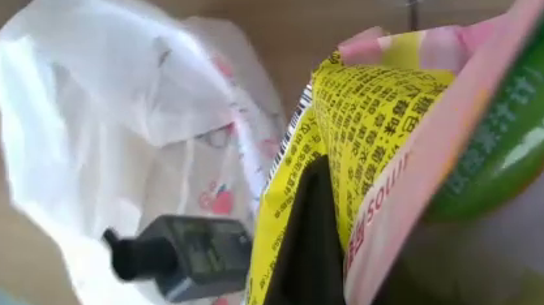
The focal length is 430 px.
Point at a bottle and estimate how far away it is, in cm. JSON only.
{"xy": [188, 253], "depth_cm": 31.9}
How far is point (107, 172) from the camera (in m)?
0.44
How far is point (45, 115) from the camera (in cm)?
33.4
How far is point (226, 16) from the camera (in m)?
0.45
